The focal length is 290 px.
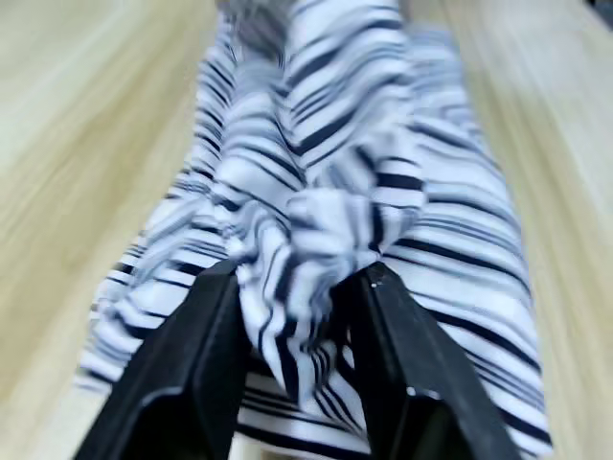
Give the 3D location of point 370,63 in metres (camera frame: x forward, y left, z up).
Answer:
(0.099, -0.021, 0.062)

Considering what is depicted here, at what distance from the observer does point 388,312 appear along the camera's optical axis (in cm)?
6.2

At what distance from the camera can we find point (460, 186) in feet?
0.358

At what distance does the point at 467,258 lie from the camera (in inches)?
3.77

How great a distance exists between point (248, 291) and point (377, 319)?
1.25 inches

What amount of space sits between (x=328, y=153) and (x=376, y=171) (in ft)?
0.078

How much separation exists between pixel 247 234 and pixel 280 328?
3.0 centimetres

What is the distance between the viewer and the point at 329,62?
0.107 metres

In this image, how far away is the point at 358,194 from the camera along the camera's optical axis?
82 millimetres

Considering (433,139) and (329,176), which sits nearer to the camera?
(329,176)

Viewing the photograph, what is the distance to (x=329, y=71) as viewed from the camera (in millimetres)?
107

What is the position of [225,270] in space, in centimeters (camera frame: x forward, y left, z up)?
(7.4, 2.1, -0.6)

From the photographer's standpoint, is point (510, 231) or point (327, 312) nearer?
point (327, 312)

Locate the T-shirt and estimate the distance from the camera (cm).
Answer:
(317,241), 6.9 cm

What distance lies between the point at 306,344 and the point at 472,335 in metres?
0.052

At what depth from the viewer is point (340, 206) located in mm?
72

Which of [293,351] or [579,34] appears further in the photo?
[579,34]

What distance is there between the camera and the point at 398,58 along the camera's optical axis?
3.77 inches
